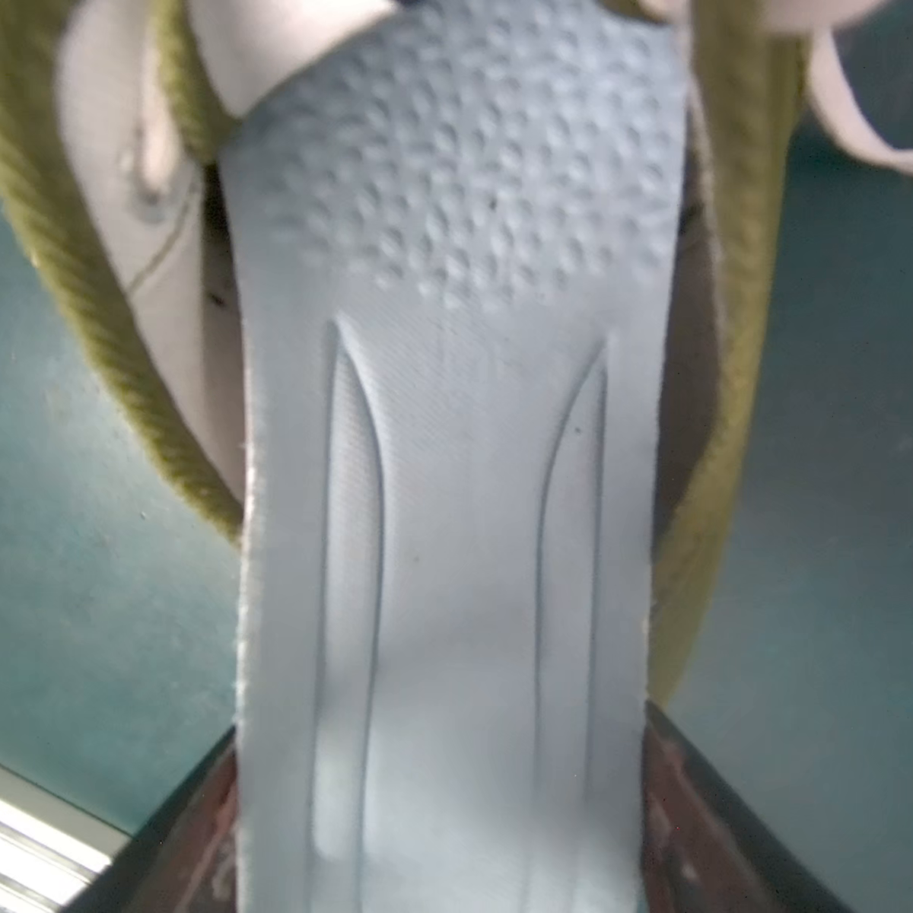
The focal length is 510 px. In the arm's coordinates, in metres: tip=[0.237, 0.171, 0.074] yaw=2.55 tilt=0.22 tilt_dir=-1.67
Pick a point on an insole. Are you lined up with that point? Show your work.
Insole: pixel (452, 182)
Going straight down, the gripper lands at: (457, 747)
Offset right in the picture ≈ -0.002 m
Offset up in the picture ≈ 0.087 m
Picture right, in the arm's axes = (cos(yaw), sin(yaw)) = (cos(2.55), sin(2.55)) = (-0.830, 0.558)
Picture up, in the arm's axes = (-sin(yaw), cos(yaw)) = (-0.558, -0.830)
Move = offset right · picture right + offset up · picture up = -0.002 · (-0.830, 0.558) + 0.087 · (-0.558, -0.830) = (-0.047, -0.073) m
Goal = tip + move = (0.237, 0.171) + (-0.047, -0.073) = (0.190, 0.098) m
Length of the move = √((-0.047)² + (-0.073)²) = 0.087 m
Lined up (within 0.02 m)? 0.087 ≥ 0.02, so no
